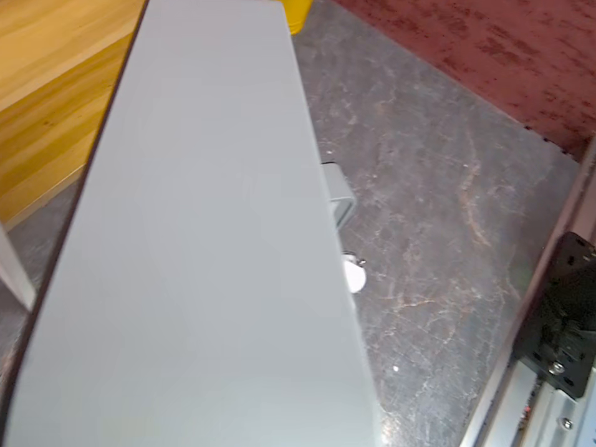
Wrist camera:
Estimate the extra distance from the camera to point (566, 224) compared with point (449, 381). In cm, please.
17.3 cm
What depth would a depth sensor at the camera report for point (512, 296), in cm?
58.8 cm
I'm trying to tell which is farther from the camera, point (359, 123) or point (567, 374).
point (359, 123)
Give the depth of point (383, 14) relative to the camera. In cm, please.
81.9 cm
